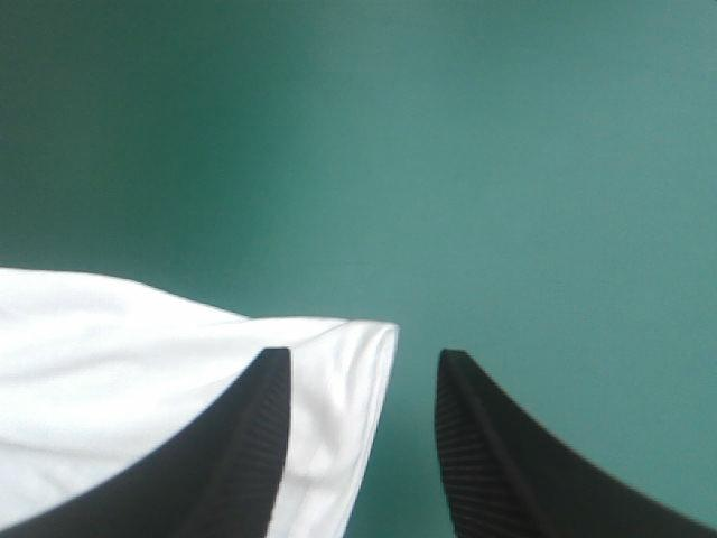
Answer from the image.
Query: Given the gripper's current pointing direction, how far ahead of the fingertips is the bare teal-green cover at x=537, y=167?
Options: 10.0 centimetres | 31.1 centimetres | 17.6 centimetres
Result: 17.6 centimetres
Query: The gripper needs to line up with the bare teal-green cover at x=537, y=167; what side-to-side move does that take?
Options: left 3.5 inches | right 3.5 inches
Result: right 3.5 inches
